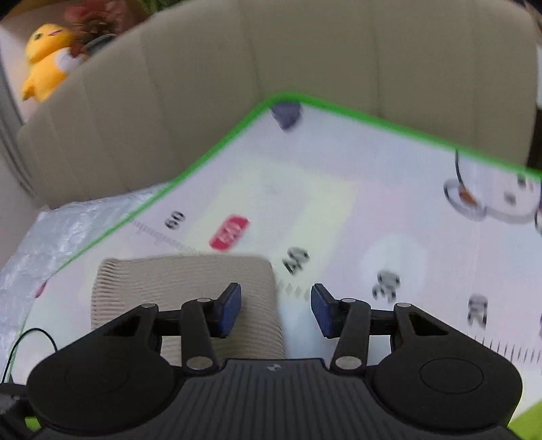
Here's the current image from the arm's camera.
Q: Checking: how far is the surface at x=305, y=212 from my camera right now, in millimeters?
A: 299
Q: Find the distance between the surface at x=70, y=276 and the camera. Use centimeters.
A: 31
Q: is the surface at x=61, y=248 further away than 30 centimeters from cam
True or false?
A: true
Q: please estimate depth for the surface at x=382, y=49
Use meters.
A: 0.25
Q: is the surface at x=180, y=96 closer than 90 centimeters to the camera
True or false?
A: true
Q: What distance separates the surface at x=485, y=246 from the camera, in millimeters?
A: 205
